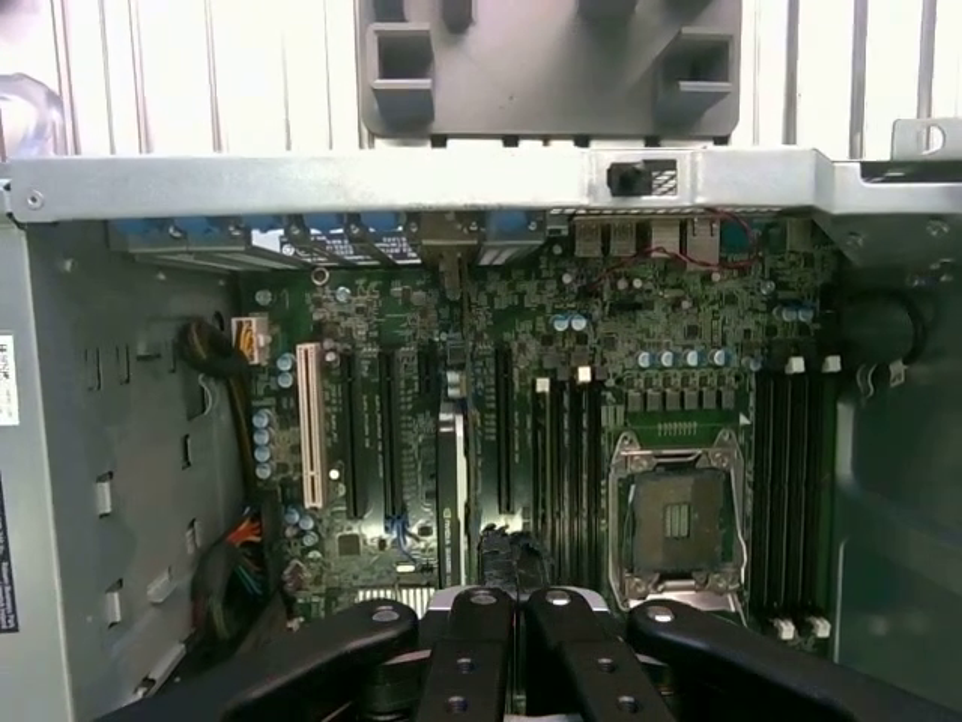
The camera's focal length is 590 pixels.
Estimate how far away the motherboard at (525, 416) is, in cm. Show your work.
True span ≈ 31.6 cm
Opposite edges: (254, 406), (830, 429)
Span in pixels = √((830 − 254)² + (429 − 406)²) = 576 px
Distance from the camera = focal length × true span ÷ span in pixels = 590 × 31.6 ÷ 576 = 32.4 cm
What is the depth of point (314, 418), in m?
0.30
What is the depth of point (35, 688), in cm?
17.6
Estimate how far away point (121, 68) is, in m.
0.32
